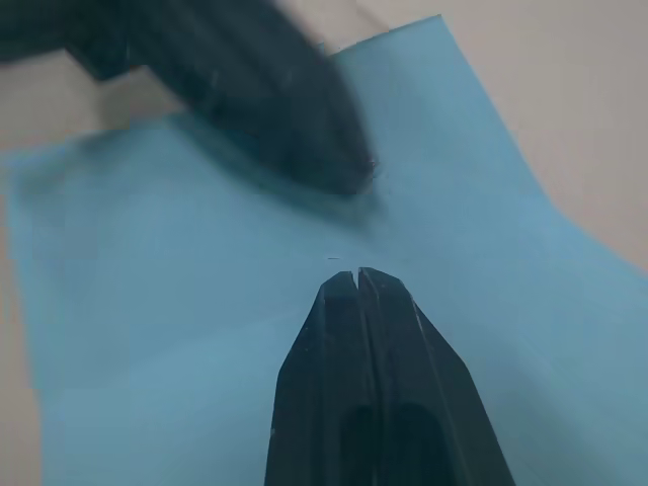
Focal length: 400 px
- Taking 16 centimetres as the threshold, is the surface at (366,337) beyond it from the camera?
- no
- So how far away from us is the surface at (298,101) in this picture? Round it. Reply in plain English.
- 9 centimetres or so.
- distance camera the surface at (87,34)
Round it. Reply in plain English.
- Looks like 10 centimetres.
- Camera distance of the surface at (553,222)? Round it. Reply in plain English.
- Roughly 11 centimetres from the viewpoint.
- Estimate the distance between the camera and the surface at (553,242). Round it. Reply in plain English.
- Roughly 11 centimetres from the viewpoint.
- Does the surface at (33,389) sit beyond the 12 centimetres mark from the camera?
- no
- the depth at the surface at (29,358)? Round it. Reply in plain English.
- Looks like 10 centimetres.
